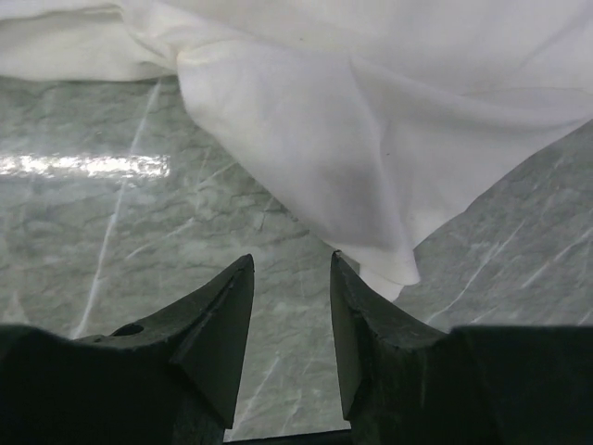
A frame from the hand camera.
How far is the surface at 186,408 from me, looking through this camera, in centimetres?
Answer: The surface at 186,408 sits about 6.8 centimetres away.
What distance separates the glossy veined table at pixel 94,233 from the camera, in centimetres?
Answer: Its depth is about 19.6 centimetres.
which one is more distant the surface at 214,140 or the surface at 192,38
Answer: That would be the surface at 214,140.
does the surface at 298,273 exceed 10 centimetres in distance from the camera
Answer yes or no.
Answer: yes
depth of the surface at 124,372
Report lengths in centimetres.
Answer: Maybe 4.7 centimetres.
Give an estimate of the distance between the glossy veined table at pixel 94,233 and the surface at 214,140. Report lengths in centimetres.
Answer: I get 8.4 centimetres.
